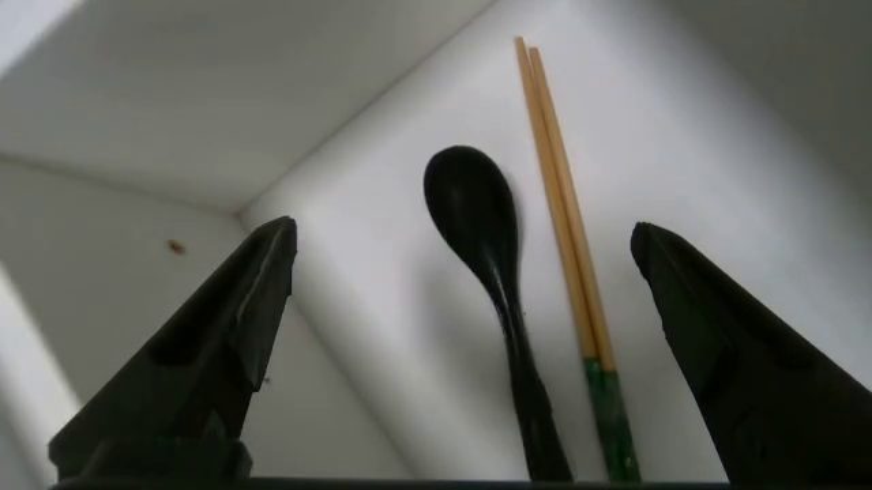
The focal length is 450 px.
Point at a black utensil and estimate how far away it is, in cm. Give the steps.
Location: (468, 192)
Edge pixels: (449, 147), (551, 415)
Span in the image = sqrt((551 - 449)^2 + (415 - 147)^2) = 287 px
Physical span ≈ 13.5 cm
Depth = focal length * physical span / span in the image = 450 * 13.5 / 287 = 21.2 cm
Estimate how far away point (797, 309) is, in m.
0.186
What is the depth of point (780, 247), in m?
0.190
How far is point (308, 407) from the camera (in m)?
0.187
